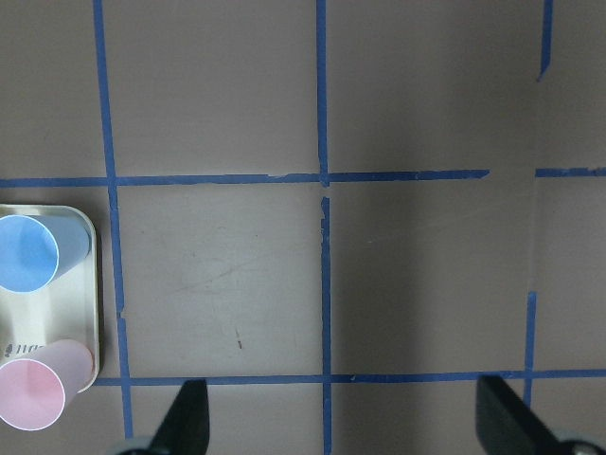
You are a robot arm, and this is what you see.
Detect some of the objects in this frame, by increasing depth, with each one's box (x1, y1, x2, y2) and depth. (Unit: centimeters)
blue plastic cup: [0, 215, 90, 293]; 48.5 cm
pink plastic cup: [0, 339, 93, 431]; 48.7 cm
white plastic tray: [0, 204, 101, 391]; 51.3 cm

